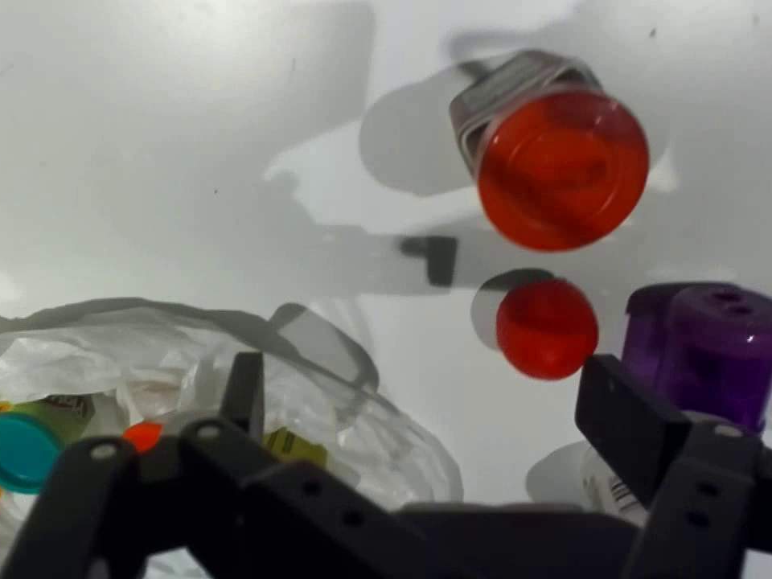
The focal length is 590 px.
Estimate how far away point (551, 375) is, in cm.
25.8
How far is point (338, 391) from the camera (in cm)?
31.1
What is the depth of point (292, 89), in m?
0.265
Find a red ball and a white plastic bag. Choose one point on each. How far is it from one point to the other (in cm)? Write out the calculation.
Red ball: at (547, 326), depth ≈ 25.4 cm
White plastic bag: at (143, 356), depth ≈ 28.8 cm
Difference across the image ≈ 18.4 cm
Depth difference = 28.8 − 25.4 = 3.4 cm
Distance = √(difference across the image² + depth difference²) = √(18.4² + 3.4²) = 18.7 cm
